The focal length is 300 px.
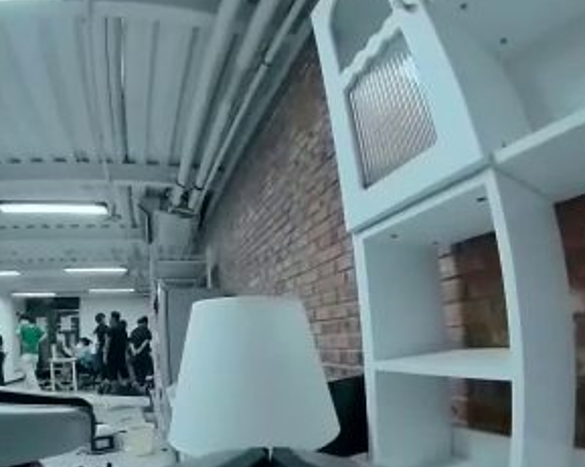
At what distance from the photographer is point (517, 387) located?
0.278m

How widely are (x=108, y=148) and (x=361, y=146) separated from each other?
2911 mm

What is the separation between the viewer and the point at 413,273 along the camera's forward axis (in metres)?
0.598

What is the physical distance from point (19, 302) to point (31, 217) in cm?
145.1

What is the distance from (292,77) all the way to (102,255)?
3233 millimetres

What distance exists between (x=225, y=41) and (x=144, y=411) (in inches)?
146.15

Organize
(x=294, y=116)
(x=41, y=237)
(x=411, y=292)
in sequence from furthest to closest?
1. (x=41, y=237)
2. (x=294, y=116)
3. (x=411, y=292)

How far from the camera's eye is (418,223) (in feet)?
1.627

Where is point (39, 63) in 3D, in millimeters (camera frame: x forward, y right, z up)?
(1636, -1627, 1234)

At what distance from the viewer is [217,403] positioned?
10.55 inches

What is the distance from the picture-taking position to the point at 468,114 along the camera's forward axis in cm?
36.8

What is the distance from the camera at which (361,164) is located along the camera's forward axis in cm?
57.8

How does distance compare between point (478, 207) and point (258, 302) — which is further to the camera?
point (478, 207)

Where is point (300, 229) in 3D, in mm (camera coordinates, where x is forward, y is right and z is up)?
(1452, 38, 20)

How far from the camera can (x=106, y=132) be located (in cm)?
248.4

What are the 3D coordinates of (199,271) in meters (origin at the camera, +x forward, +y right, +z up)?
(3.144, -0.985, -0.386)

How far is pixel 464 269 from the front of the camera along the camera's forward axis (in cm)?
67.4

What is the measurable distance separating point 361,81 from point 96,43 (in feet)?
6.403

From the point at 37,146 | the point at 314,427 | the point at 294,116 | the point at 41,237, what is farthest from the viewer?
the point at 41,237

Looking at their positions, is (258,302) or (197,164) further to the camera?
(197,164)

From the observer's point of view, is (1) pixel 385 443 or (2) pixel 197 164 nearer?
(1) pixel 385 443

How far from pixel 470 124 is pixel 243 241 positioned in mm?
1971

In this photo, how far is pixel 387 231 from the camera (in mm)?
535
